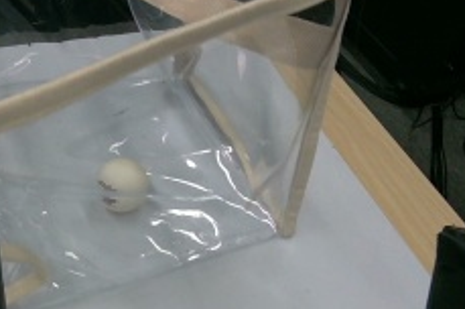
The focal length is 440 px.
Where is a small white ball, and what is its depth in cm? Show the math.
Position in the image: (122, 179)
Opposite edges: (105, 190), (148, 177)
Apparent size = sqrt((148 - 105)^2 + (190 - 177)^2) = 45 px
Real size: about 3.7 cm
Distance from the camera = focal length * real size / apparent size = 440 * 3.7 / 45 = 36.2 cm
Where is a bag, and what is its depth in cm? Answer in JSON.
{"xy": [120, 143], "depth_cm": 38.4}
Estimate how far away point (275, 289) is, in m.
0.33
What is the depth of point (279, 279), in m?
0.33
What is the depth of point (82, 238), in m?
0.33
